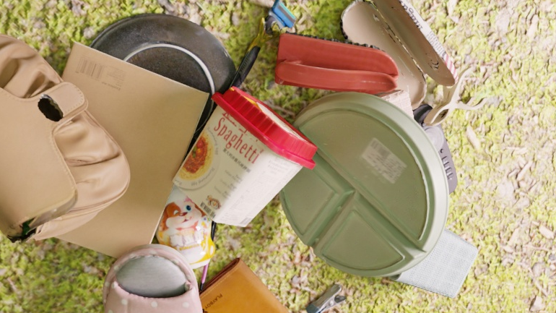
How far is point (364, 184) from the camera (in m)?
0.77
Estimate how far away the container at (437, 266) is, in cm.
90.5
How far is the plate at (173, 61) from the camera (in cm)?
74.8
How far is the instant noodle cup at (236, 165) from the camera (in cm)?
73.6
